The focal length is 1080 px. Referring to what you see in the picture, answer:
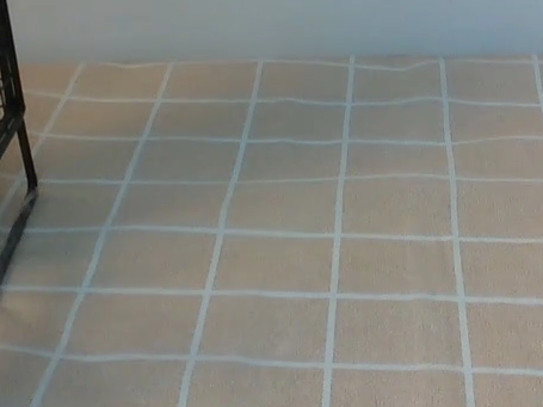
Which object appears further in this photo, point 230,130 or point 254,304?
point 230,130

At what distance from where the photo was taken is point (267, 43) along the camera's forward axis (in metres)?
0.597

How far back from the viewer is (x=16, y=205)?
0.477 meters

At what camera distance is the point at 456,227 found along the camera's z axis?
45.0 cm

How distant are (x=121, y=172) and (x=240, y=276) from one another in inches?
3.96

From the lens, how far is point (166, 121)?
53.9 cm

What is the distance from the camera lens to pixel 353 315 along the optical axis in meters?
0.403

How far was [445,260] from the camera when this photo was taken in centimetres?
43.1

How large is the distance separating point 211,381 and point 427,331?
0.082 metres

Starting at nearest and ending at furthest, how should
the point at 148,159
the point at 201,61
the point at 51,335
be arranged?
the point at 51,335 < the point at 148,159 < the point at 201,61

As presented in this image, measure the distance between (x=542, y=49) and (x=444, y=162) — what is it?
13.4 centimetres

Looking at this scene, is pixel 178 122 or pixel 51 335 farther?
pixel 178 122

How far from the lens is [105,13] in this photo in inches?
23.34

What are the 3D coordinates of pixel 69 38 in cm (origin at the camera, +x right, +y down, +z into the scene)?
(-11.1, -9.1, 60.3)

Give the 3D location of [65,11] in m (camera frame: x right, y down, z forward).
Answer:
(-0.112, -0.104, 0.593)

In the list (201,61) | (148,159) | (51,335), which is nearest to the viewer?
(51,335)

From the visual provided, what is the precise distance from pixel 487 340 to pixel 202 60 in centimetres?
27.1

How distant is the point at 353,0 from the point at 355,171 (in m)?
0.130

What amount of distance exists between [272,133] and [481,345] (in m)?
0.178

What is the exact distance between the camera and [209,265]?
0.434 meters

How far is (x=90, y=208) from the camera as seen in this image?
1.555 ft

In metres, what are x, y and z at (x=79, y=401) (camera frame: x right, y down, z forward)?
(-0.066, 0.068, 0.371)
